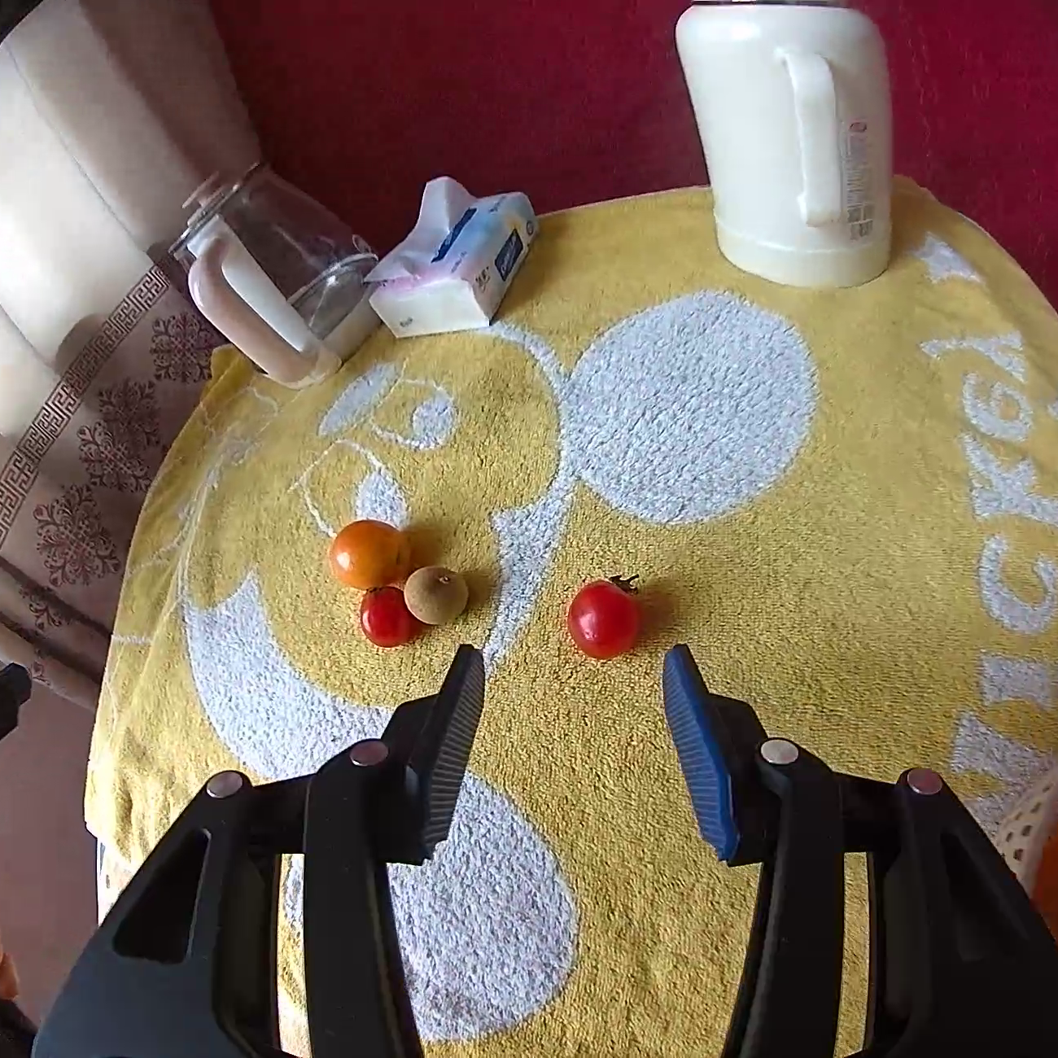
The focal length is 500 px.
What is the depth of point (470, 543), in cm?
24.6
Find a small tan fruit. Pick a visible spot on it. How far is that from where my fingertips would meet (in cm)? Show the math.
Where the fingertips would meet: pixel (572, 672), depth ≈ 12.9 cm
Small tan fruit: pixel (435, 592), depth ≈ 21.5 cm
Ahead = object depth - fingertip depth = 21.5 - 12.9 = 8.6 cm
Right of the fingertips ≈ -6.0 cm
Down from the fingertips ≈ -1.1 cm
Distance = √(ahead² + right² + down²) = √(8.6² + (-6.0)² + (-1.1)²) = 10.5 cm
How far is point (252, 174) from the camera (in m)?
0.252
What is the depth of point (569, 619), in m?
0.192
